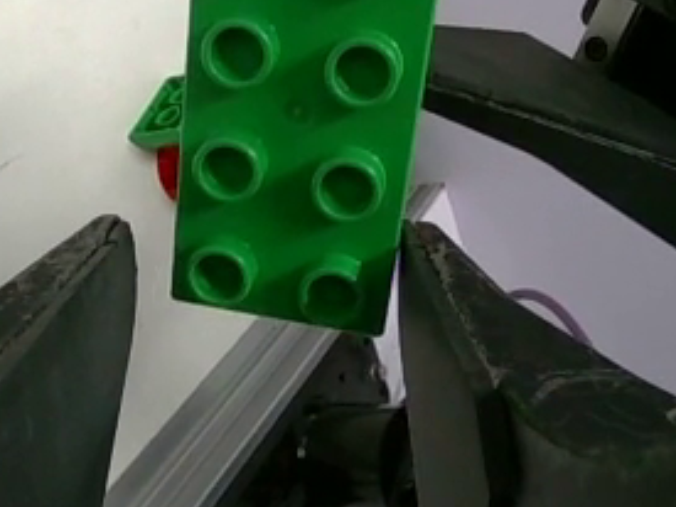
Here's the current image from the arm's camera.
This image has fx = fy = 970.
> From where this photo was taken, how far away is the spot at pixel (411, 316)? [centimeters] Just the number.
13.2
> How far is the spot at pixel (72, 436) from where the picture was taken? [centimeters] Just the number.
11.1
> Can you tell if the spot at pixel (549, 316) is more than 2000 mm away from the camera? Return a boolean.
false
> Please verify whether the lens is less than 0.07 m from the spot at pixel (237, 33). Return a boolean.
false
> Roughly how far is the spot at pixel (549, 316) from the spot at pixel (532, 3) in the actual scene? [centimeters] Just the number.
27.4
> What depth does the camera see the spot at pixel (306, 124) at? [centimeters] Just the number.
12.6
